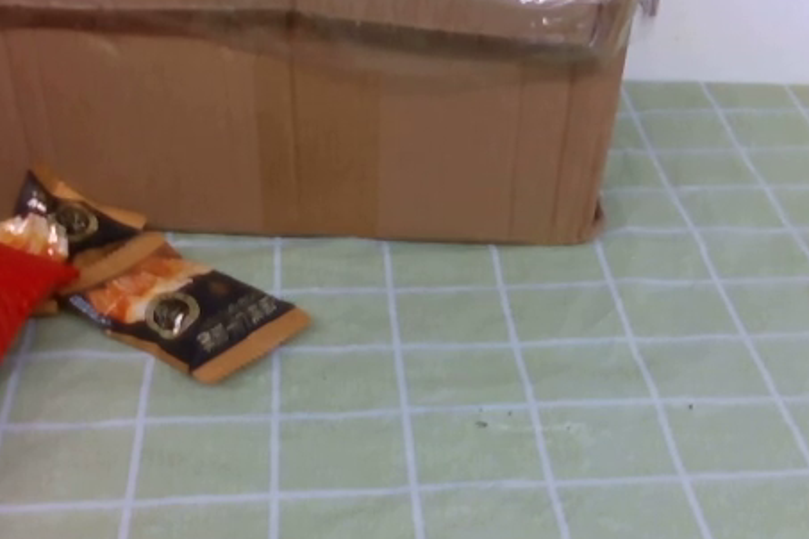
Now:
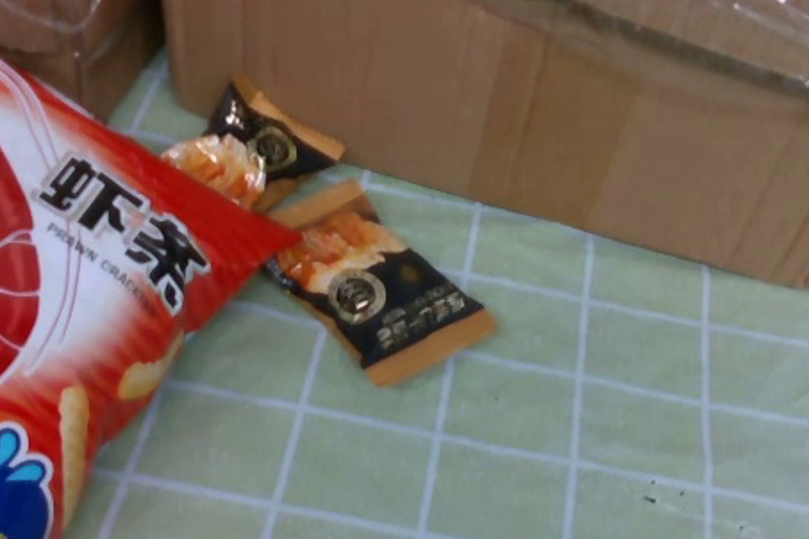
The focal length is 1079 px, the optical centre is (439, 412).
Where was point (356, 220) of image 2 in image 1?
[161, 260]
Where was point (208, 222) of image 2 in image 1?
[10, 264]
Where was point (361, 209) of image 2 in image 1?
[165, 253]
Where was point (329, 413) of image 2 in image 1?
[167, 420]
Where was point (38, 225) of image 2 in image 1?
out of view
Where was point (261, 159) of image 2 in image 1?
[62, 228]
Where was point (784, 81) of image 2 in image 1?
[495, 45]
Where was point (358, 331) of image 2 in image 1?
[179, 342]
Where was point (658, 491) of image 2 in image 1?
[487, 416]
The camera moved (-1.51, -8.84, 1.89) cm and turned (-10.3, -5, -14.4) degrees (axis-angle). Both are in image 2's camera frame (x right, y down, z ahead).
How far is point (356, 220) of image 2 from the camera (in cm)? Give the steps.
Match in image 1: (161, 260)
Lens distortion: small
With the camera's turn undone = (161, 260) rotated by (10.3, 5, 14.4) degrees = (320, 5)
Disparity in y = 5 − 220 = -215 px
Pixels from centre = 5 − 412 = -407 px
Depth = (focal length × move down − pixels from centre × move ahead) / disparity = (1079 × (-8.84) − (-407) × 1.89) / (-215) = (-9538.36 − (-769.23)) / (-215) = -8769.13 / (-215) = 40.8 cm
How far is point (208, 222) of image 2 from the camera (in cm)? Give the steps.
Match in image 1: (10, 264)
Lens distortion: small
With the camera's turn undone = (10, 264) rotated by (10.3, 5, 14.4) degrees = (172, -26)
Disparity in y = -26 − 222 = -248 px
Pixels from centre = -26 − 412 = -438 px
Depth = (focal length × move down − pixels from centre × move ahead) / disparity = (1079 × (-8.84) − (-438) × 1.89) / (-248) = (-9538.36 − (-827.82)) / (-248) = -8710.54 / (-248) = 35.1 cm
